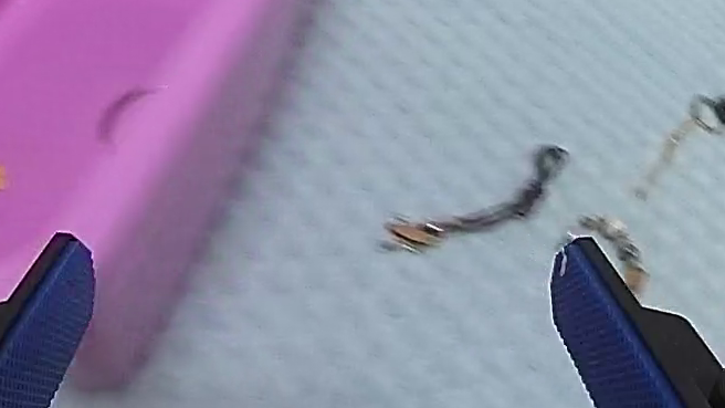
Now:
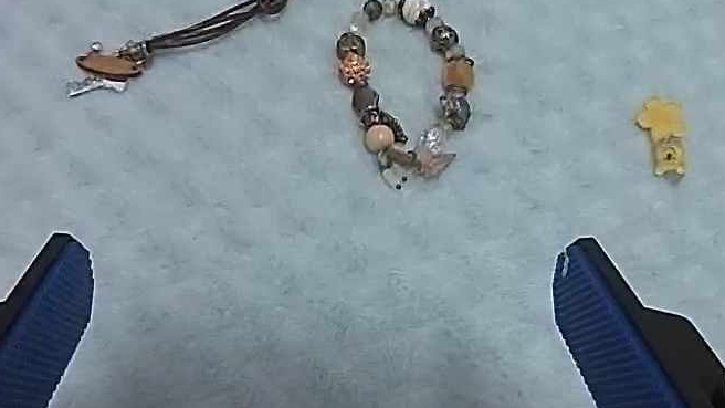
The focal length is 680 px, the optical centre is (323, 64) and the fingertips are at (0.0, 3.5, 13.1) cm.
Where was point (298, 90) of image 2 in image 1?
[537, 273]
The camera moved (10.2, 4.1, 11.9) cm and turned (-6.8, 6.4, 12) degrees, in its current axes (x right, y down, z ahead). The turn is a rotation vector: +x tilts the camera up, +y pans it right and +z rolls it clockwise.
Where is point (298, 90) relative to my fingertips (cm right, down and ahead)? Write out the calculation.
Match in image 1: (537, 273)
Lens distortion: too large to triangulate
Depth ≈ 24.7 cm
Right of the camera = (x − centre x) × depth / focal length = (298 − 323) × 24.7 / 680 = -0.9 cm
Down from the camera = (y − centre y) × depth / focal length = (90 − 64) × 24.7 / 680 = 0.9 cm
From the fingertips = (right, down, depth) − fingertips = (-0.9, 0.9, 24.7) − (0.0, 3.5, 13.1) = (-0.9, -2.6, 11.6) cm
Between the fingers? no
